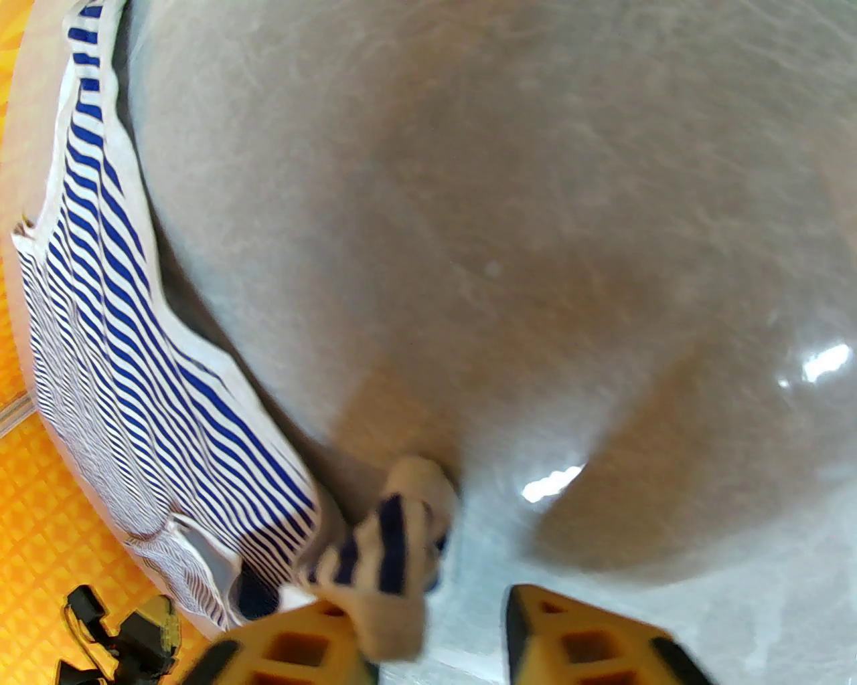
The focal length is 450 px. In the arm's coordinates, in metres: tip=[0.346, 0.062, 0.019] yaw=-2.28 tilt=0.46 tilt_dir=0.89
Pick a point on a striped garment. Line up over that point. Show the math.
Striped garment: at (159, 419)
Going straight down, the gripper lands at: (463, 547)
Gap right in the picture ≈ -0.132 m
Gap up in the picture ≈ -0.007 m (measured parallel to the ground, though from here the point appears above the landing spot)
Picture right, in the arm's axes = (cos(yaw), sin(yaw)) = (cos(-2.28), sin(-2.28)) = (-0.651, -0.759)
Picture up, in the arm's axes = (-sin(yaw), cos(yaw)) = (0.759, -0.651)
Move = gap right × picture right + gap up × picture up = -0.132 × (-0.651, -0.759) + (-0.007) × (0.759, -0.651) = (0.081, 0.105) m
Goal = tip + move = (0.346, 0.062) + (0.081, 0.105) = (0.427, 0.167) m
Length of the move = √(0.081² + 0.105²) = 0.133 m
Lined up already (within 0.02 m)? 0.133 ≥ 0.02, so no
